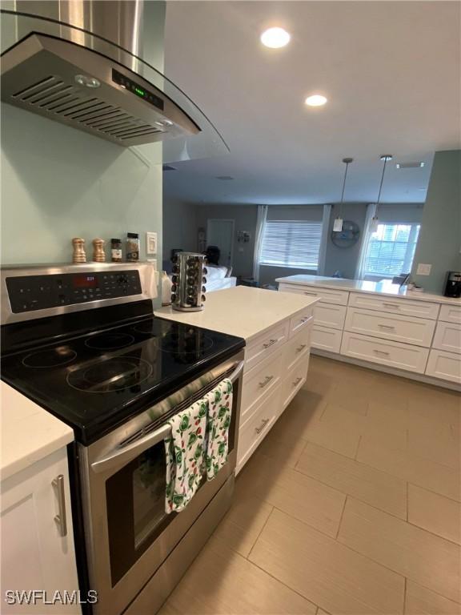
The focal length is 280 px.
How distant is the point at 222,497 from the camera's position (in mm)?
1281

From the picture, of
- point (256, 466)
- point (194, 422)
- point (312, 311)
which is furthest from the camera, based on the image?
point (312, 311)

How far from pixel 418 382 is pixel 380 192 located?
344 cm

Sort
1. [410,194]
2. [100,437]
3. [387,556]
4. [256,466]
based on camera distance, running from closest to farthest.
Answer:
[100,437] < [387,556] < [256,466] < [410,194]

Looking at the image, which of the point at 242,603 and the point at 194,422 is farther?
the point at 242,603

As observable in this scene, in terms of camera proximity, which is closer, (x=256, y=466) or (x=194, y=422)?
(x=194, y=422)

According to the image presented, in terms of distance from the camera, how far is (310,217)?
276 inches

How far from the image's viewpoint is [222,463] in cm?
105

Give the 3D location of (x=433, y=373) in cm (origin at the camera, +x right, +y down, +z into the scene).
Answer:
(201, 65, 275)

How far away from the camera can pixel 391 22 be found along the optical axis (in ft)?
4.20

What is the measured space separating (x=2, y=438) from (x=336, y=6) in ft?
6.33

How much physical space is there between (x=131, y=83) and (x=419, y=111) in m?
2.25

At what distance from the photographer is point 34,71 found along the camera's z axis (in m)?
0.72

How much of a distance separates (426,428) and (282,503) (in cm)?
145

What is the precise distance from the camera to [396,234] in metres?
6.05

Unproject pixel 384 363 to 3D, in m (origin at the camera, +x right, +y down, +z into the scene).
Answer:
(1.66, 0.61, 2.99)

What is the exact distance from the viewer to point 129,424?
68cm

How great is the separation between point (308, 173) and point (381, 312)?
89.6 inches

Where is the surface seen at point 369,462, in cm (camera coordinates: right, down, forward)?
(88, 99, 177)

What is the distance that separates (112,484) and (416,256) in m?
3.52

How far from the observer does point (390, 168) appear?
347 cm

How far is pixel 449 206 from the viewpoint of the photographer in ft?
9.33

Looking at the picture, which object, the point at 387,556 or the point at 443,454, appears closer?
the point at 387,556
